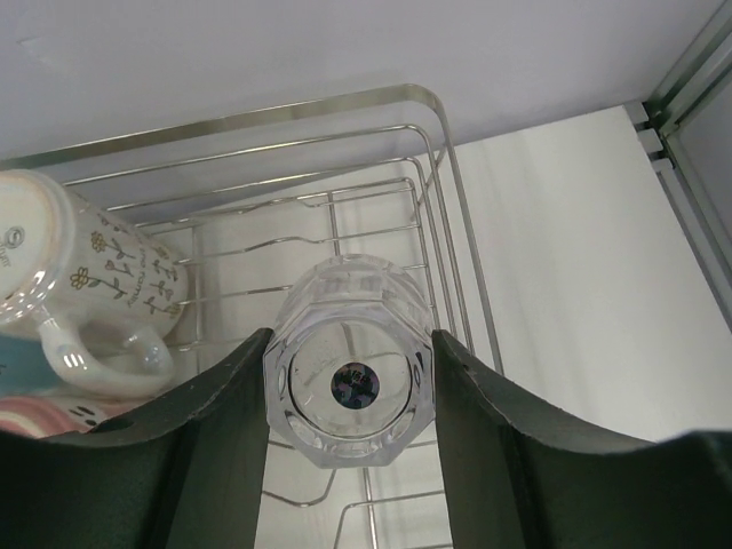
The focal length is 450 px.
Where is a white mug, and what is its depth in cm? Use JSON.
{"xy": [80, 271], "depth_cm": 22.7}
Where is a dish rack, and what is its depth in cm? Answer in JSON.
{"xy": [227, 176], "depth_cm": 34.1}
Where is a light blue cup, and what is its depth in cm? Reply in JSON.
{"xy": [26, 372], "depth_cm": 28.7}
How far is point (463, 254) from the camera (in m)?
0.344
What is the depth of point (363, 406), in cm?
12.7
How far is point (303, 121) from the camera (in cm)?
30.0
